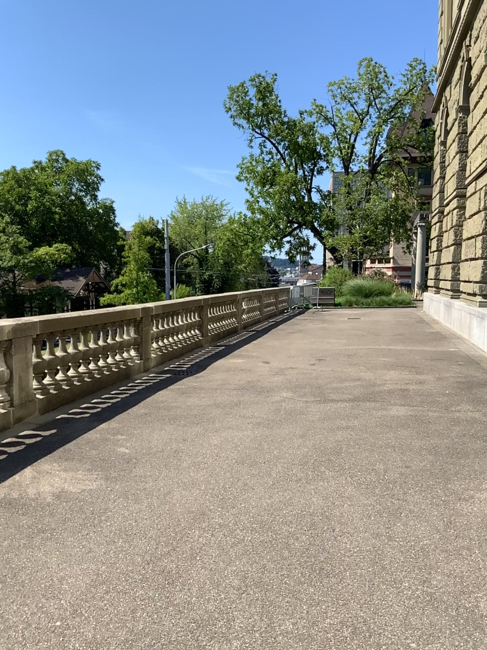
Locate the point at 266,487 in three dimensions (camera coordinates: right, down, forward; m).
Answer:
(0.17, 1.17, 3.76)

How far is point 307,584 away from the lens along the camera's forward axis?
2.57 meters

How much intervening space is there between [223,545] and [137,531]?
0.55 metres

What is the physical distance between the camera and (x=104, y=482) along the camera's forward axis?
12.9 feet

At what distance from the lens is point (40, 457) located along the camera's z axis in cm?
471

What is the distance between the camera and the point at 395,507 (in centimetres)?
339

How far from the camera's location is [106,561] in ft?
9.27

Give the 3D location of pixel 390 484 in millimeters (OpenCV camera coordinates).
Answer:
(1030, 1161, 3773)

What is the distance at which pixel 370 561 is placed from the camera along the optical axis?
2.78m

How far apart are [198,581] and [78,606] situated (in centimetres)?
55

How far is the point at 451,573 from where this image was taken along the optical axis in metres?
2.66

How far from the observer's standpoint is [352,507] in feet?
11.2

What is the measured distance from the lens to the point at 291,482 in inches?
152

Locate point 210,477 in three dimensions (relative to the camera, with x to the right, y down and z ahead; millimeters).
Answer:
(-232, 1160, 3951)

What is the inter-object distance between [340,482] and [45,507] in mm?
2001
